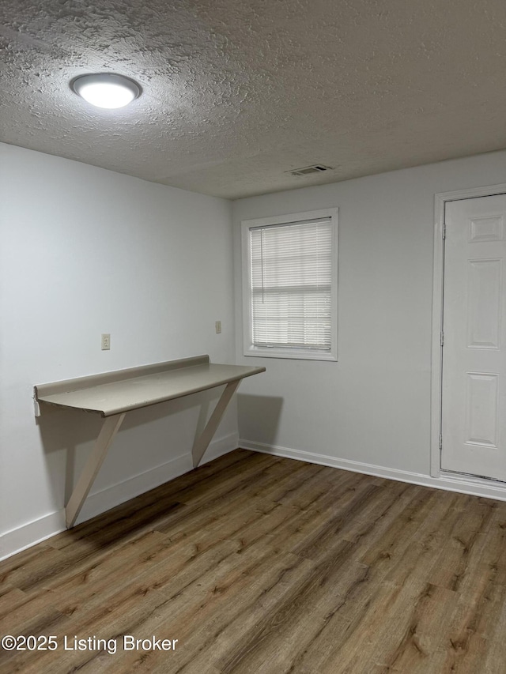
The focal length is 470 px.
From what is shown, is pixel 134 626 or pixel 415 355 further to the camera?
pixel 415 355

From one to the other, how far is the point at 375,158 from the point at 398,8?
1.63 metres

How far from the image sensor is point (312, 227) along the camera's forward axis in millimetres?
3797

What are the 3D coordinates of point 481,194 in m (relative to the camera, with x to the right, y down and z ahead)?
(1.47, -0.91, 3.02)

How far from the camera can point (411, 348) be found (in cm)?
336

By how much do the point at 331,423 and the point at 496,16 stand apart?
2.87 m

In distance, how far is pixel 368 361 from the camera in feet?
11.7

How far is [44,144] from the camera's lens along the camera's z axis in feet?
8.38

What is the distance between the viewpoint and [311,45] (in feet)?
5.31

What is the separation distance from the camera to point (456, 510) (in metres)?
2.98

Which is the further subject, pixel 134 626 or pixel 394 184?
pixel 394 184

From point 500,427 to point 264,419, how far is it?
187cm

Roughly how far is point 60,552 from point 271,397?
2.06 meters

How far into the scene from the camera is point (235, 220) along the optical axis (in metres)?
4.20

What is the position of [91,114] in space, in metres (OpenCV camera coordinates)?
(-0.74, -1.01, 2.15)

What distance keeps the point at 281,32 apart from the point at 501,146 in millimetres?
1934

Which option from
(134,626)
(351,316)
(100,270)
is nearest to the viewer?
(134,626)

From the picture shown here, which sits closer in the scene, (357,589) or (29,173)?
(357,589)

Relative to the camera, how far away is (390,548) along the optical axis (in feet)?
8.34

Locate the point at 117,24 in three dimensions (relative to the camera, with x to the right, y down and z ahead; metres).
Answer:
(-0.42, -0.97, 1.46)

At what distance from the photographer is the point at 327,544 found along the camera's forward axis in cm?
261

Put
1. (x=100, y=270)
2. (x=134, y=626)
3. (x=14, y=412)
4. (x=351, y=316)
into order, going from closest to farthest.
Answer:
(x=134, y=626)
(x=14, y=412)
(x=100, y=270)
(x=351, y=316)

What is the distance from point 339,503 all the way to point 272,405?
118cm
